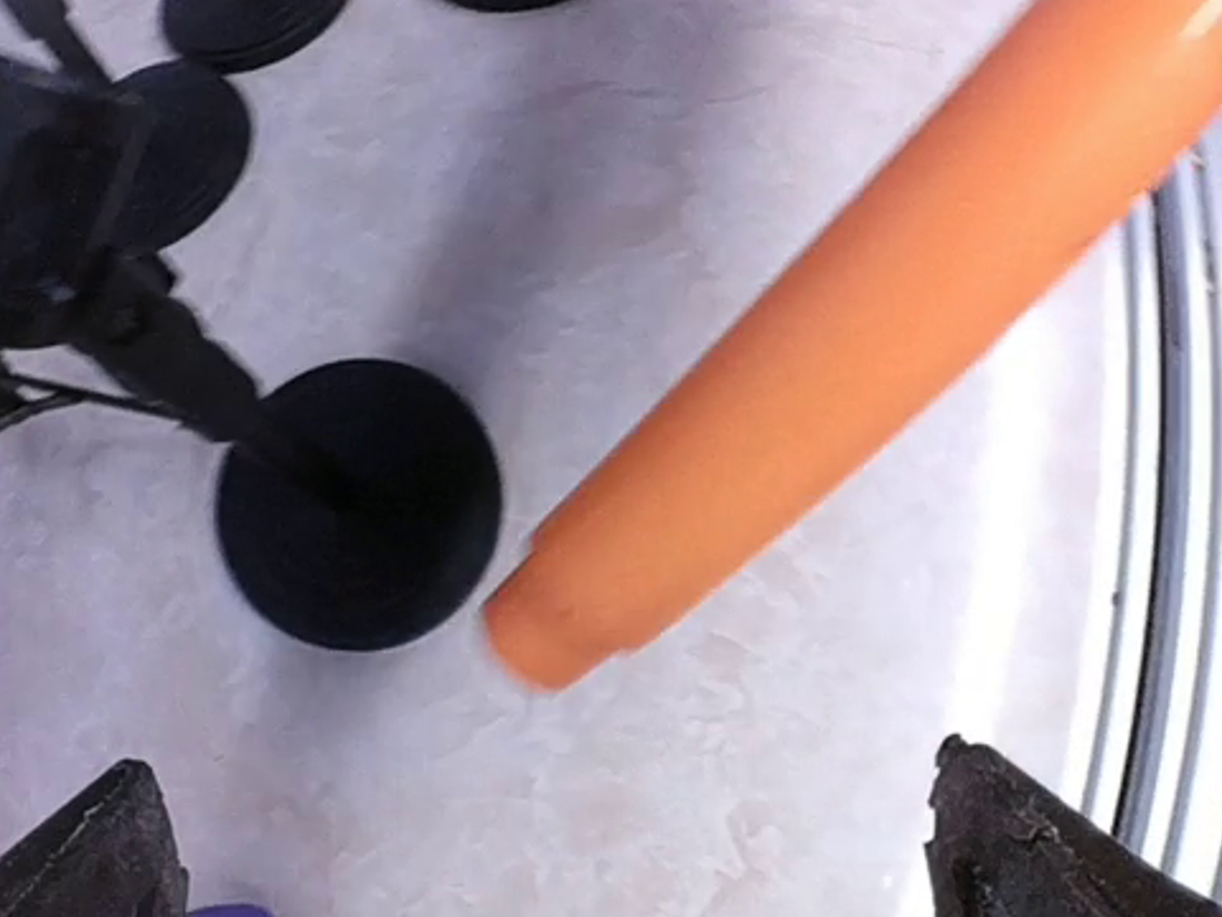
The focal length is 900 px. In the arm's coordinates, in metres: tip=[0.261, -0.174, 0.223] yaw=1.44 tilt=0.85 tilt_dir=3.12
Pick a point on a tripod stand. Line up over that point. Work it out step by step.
Tripod stand: pixel (362, 471)
Spot straight below the gripper: (631, 749)
Error right in the picture ≈ -0.095 m
Error up in the picture ≈ 0.102 m
Picture right, in the arm's axes = (cos(yaw), sin(yaw)) = (cos(1.44), sin(1.44)) = (0.130, 0.991)
Picture up, in the arm's axes = (-sin(yaw), cos(yaw)) = (-0.991, 0.130)
Move = error right × picture right + error up × picture up = -0.095 × (0.130, 0.991) + 0.102 × (-0.991, 0.130) = (-0.113, -0.081) m
Target = tip + move = (0.261, -0.174) + (-0.113, -0.081) = (0.148, -0.255) m
Length of the move = √((-0.113)² + (-0.081)²) = 0.139 m
Lined up already (within 0.02 m)? 0.139 ≥ 0.02, so no
